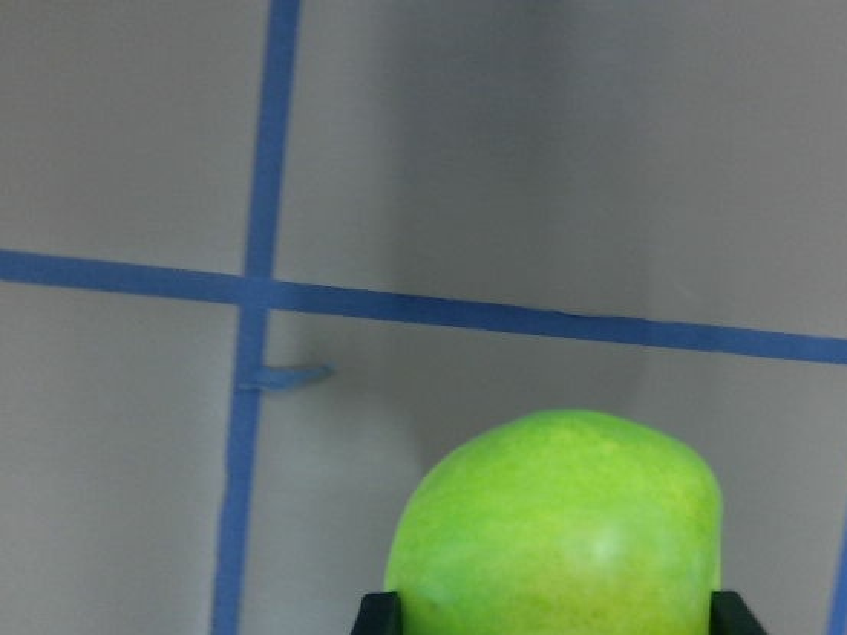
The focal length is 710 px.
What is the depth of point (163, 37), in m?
0.230
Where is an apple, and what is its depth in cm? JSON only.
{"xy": [553, 573], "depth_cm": 13.9}
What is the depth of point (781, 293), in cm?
27.0
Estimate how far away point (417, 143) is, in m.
0.245
